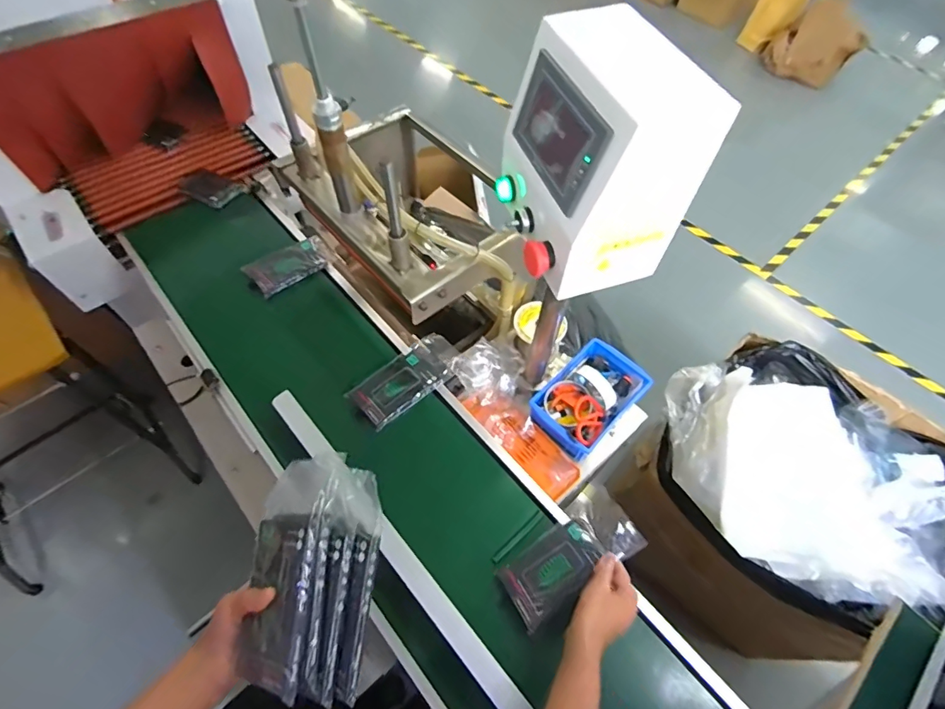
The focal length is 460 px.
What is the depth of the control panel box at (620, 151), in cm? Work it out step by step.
Opposite edges: (676, 46), (549, 289)
Actual size ≈ 28.4 cm
Size in pixels = √((676 - 549)² + (289 - 46)²) = 274 px
Distance = focal length · actual size / size in pixels = 460 · 28.4 / 274 = 47.7 cm
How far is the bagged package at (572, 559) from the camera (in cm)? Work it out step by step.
Opposite edges: (510, 599), (623, 511)
Actual size ≈ 19.5 cm
Size in pixels = √((623 - 510)² + (599 - 511)²) = 143 px
Distance = focal length · actual size / size in pixels = 460 · 19.5 / 143 = 62.7 cm
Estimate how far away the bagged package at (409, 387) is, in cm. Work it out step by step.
Opposite edges: (361, 413), (453, 346)
Actual size ≈ 19.8 cm
Size in pixels = √((453 - 361)² + (413 - 346)²) = 114 px
Distance = focal length · actual size / size in pixels = 460 · 19.8 / 114 = 79.9 cm
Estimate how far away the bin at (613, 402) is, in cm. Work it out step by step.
Opposite edges: (625, 355), (548, 436)
Actual size ≈ 20.9 cm
Size in pixels = √((625 - 548)² + (436 - 355)²) = 112 px
Distance = focal length · actual size / size in pixels = 460 · 20.9 / 112 = 85.8 cm
